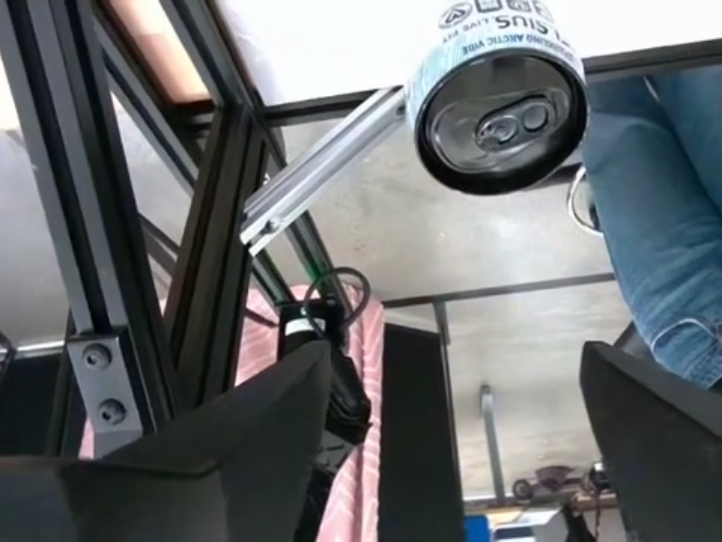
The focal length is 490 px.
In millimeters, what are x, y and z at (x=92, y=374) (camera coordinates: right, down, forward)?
(-106, 41, 203)

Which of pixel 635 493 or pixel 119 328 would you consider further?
pixel 119 328

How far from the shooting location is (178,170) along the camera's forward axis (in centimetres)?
35.7

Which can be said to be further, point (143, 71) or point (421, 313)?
point (421, 313)

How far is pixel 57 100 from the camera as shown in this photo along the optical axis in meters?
0.184

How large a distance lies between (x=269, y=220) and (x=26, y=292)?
1916mm

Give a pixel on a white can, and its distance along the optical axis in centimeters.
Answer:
(501, 94), 14.5 centimeters

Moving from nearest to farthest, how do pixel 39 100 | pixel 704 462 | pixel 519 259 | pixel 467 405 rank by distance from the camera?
1. pixel 704 462
2. pixel 39 100
3. pixel 519 259
4. pixel 467 405

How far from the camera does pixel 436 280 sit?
2082 mm

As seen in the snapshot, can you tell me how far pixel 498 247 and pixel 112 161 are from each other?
1.771m

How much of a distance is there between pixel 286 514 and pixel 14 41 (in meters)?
0.184

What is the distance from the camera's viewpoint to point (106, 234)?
195 millimetres

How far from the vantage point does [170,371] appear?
217 millimetres

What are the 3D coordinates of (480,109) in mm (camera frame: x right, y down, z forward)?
(37, -50, 149)

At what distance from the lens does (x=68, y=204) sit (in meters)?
0.195

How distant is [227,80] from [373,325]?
1.912 metres

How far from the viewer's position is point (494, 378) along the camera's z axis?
2.865 meters

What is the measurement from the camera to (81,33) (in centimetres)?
18.5
